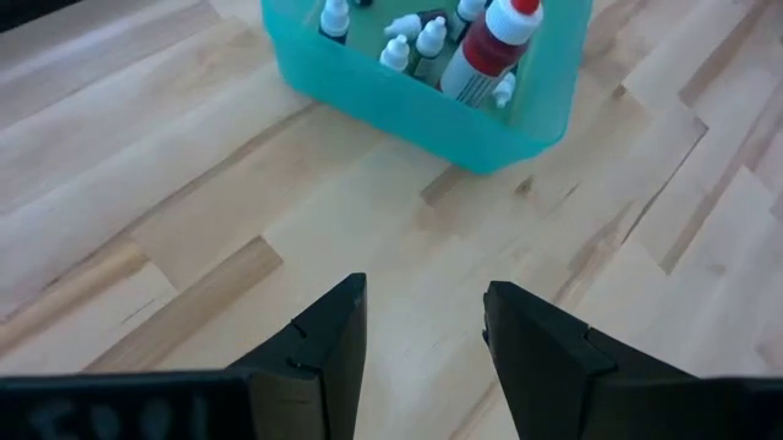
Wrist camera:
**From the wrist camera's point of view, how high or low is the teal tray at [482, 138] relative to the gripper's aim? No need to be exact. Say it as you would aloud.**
up: one inch

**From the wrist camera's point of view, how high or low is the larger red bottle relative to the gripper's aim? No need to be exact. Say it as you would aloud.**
up: three inches

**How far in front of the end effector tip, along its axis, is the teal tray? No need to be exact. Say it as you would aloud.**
six inches

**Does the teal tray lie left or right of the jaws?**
right

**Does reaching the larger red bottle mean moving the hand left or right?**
right

